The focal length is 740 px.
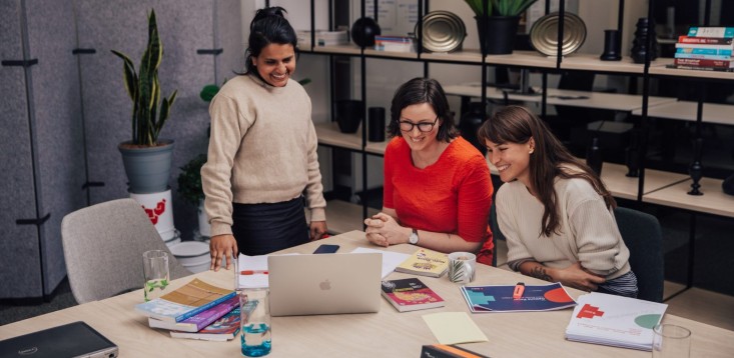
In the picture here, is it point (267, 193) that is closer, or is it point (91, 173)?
point (267, 193)

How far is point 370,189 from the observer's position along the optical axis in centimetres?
519

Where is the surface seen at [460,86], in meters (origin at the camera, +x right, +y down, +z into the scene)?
(0.71, -0.70, 5.60)

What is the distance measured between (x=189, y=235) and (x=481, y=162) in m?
2.40

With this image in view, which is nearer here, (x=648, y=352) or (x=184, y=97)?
(x=648, y=352)

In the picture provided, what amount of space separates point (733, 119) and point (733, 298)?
1631 millimetres

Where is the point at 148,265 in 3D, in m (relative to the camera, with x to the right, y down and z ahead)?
(-0.58, 0.23, 1.97)

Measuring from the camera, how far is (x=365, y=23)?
156 inches

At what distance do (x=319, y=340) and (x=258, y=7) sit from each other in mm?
3033

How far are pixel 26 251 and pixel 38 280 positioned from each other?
0.53 ft

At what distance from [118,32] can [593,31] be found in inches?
137

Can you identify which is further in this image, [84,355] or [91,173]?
[91,173]

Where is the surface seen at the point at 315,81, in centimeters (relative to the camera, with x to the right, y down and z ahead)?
(-33, -62, 471)

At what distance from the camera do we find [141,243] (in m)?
2.50

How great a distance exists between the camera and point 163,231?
3906 mm

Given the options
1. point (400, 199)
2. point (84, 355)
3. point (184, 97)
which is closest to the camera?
point (84, 355)

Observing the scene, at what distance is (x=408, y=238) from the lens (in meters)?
2.42

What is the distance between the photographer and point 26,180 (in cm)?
361

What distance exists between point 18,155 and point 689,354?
3161 mm

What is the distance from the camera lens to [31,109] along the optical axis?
11.6 feet

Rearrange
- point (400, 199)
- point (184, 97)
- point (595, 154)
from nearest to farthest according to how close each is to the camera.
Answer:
point (400, 199)
point (595, 154)
point (184, 97)

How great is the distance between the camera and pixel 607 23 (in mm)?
5633

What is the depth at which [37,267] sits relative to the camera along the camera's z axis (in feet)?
12.2
